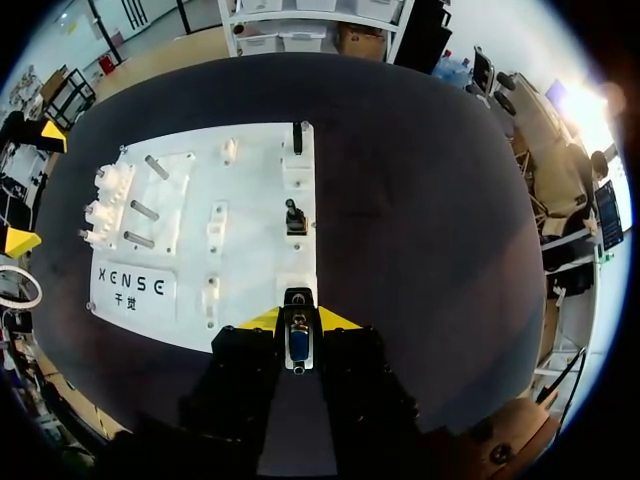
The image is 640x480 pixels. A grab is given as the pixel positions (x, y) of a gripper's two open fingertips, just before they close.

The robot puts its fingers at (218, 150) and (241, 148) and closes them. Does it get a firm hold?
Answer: Yes

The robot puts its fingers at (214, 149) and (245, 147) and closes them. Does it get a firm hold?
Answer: Yes

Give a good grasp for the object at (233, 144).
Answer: [[215, 150], [244, 151]]

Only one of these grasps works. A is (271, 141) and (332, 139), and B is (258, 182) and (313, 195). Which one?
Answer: A

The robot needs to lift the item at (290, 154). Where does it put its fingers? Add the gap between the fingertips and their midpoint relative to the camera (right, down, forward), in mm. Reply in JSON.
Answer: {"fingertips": [[267, 153], [337, 152]], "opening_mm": 67, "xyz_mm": [-5, -78, 192]}

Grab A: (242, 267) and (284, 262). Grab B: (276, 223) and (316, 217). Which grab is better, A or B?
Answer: B

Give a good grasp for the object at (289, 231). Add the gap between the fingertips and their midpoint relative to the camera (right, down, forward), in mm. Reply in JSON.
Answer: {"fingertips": [[274, 224], [320, 223]], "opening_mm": 40, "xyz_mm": [-9, -9, 184]}

